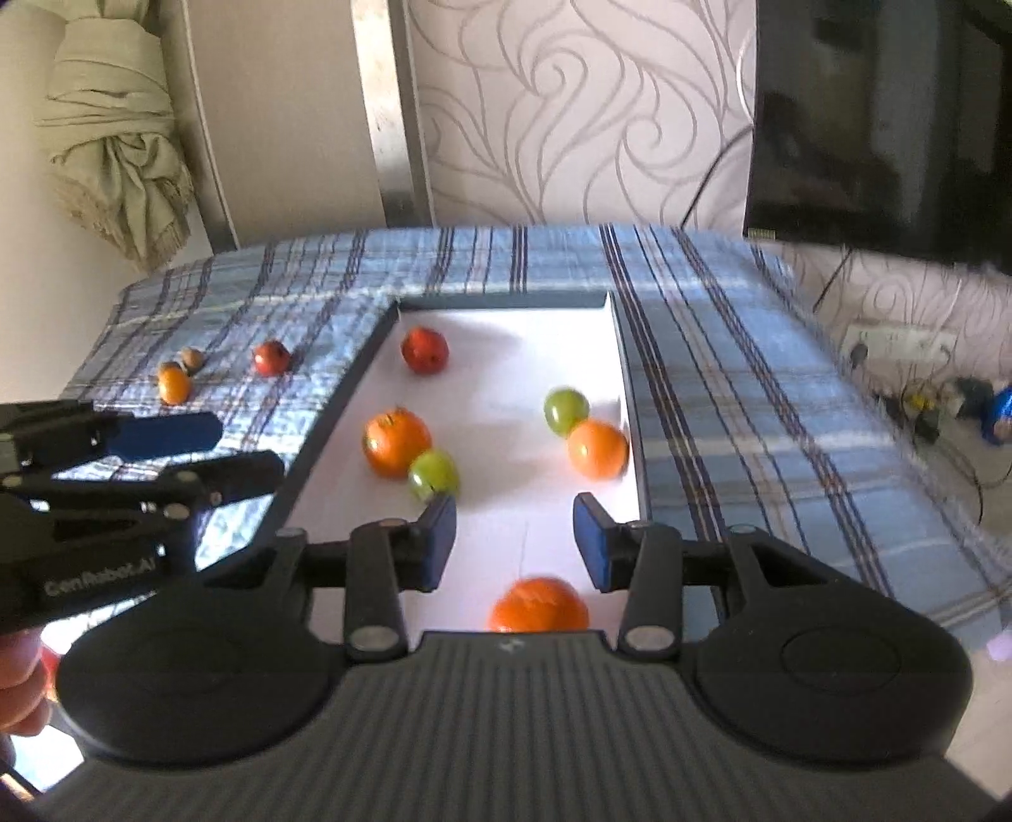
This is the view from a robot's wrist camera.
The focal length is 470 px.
What's the minimum gripper opening that fits around the red fruit, in mm?

35

How far does the camera sit from the red fruit, in mm?

328

What distance is there between the red fruit at [425, 349] and the white tray at [506, 329], in mm?

68

